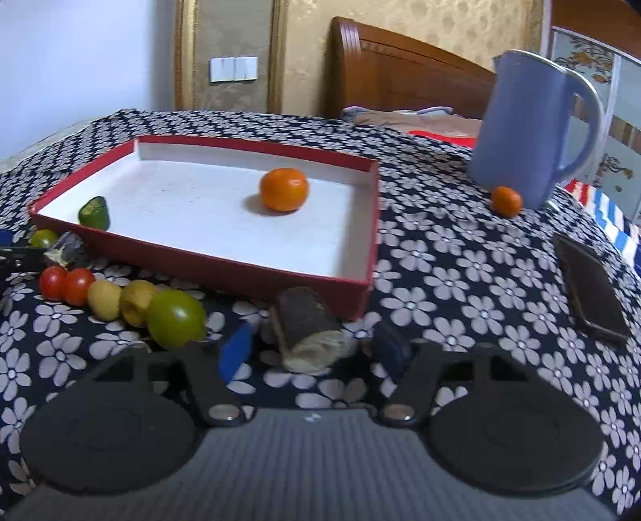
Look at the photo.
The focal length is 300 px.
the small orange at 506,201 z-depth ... 0.311 m
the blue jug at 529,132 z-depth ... 0.315 m
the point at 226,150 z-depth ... 0.328 m
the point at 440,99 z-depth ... 1.361 m
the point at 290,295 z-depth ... 0.148 m
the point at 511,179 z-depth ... 0.357 m
